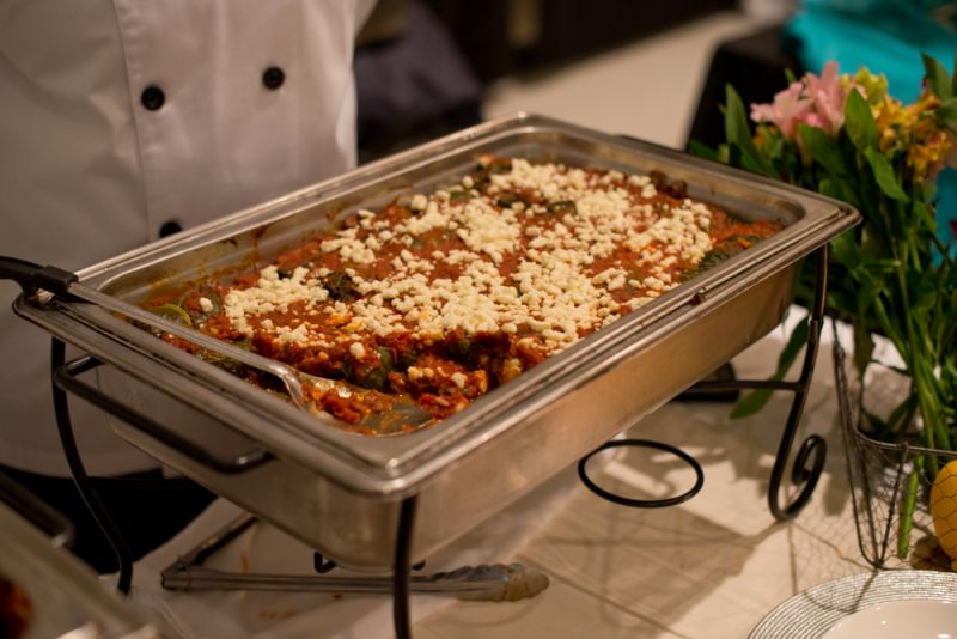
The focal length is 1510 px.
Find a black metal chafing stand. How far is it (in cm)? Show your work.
Position in the image: (805, 452)
Edge pixels: (642, 507), (827, 287)
Apparent size = √((827 − 642)² + (507 − 287)²) = 287 px
Physical size ≈ 25.1 cm
Depth = focal length × physical size ÷ apparent size = 1510 × 25.1 ÷ 287 = 132.1 cm
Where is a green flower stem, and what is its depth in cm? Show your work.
Position in the image: (908, 509)
Edge pixels: (900, 558), (918, 456)
Apparent size = √((918 − 900)² + (558 − 456)²) = 104 px
Physical size ≈ 8.6 cm
Depth = focal length × physical size ÷ apparent size = 1510 × 8.6 ÷ 104 = 124.9 cm
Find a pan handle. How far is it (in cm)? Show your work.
Position in the image: (148, 423)
Edge pixels: (55, 370), (247, 470)
Apparent size = √((247 − 55)² + (470 − 370)²) = 216 px
Physical size ≈ 14.0 cm
Depth = focal length × physical size ÷ apparent size = 1510 × 14.0 ÷ 216 = 97.9 cm
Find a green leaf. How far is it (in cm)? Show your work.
Position in the image: (782, 369)
Edge pixels: (738, 418), (809, 322)
Apparent size = √((809 − 738)² + (418 − 322)²) = 119 px
Physical size ≈ 11.2 cm
Depth = focal length × physical size ÷ apparent size = 1510 × 11.2 ÷ 119 = 142.1 cm
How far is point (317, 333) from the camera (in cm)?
114.9
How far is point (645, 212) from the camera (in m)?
1.341
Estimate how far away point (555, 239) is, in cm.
130.1
